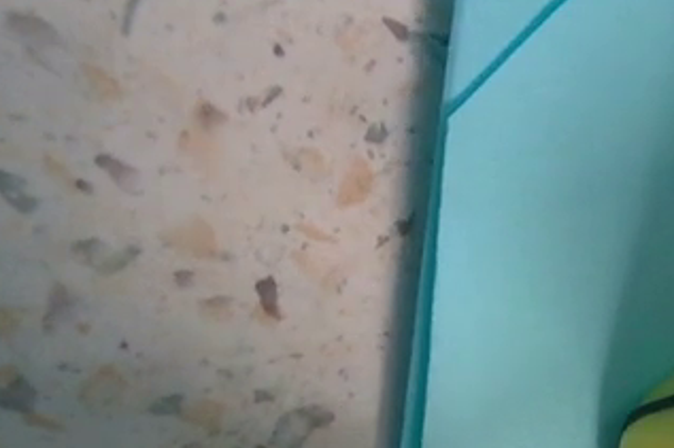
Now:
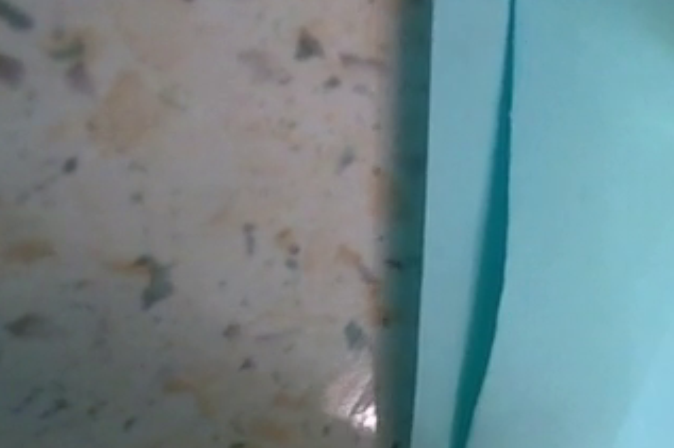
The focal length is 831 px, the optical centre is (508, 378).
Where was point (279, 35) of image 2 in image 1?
out of view
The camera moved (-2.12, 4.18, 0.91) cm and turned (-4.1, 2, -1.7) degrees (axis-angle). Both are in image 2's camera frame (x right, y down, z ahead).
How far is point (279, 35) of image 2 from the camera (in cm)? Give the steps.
Match in image 1: out of view, so can't triangulate
Depth ~ 5.9 cm
